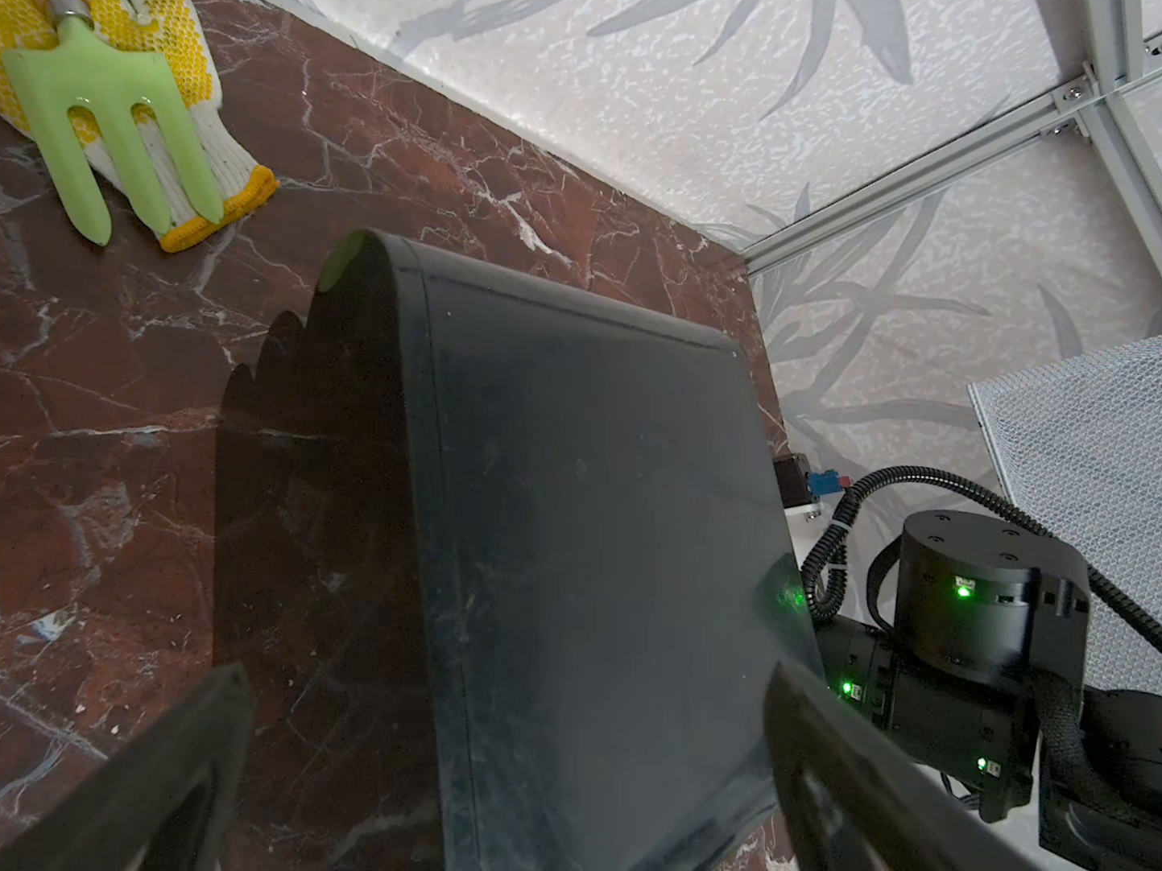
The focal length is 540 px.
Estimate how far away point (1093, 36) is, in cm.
48.1
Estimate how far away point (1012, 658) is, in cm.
25.5
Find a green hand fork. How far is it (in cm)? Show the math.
Position in the image: (97, 77)
Opposite edges: (18, 99), (134, 51)
Size in pixels = √((134 - 18)² + (99 - 51)²) = 126 px
Real size ≈ 5.7 cm
Distance from the camera = focal length · real size / size in pixels = 540 · 5.7 / 126 = 24.4 cm
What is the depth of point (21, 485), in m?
0.221
